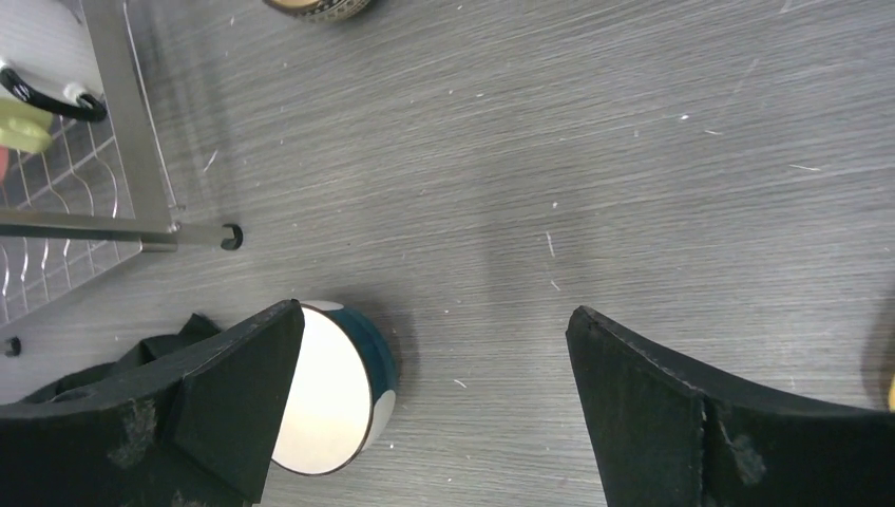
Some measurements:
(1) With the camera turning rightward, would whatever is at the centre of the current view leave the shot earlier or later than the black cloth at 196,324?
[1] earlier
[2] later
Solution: 2
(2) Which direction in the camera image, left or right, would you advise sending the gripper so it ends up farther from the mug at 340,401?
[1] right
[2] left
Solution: 1
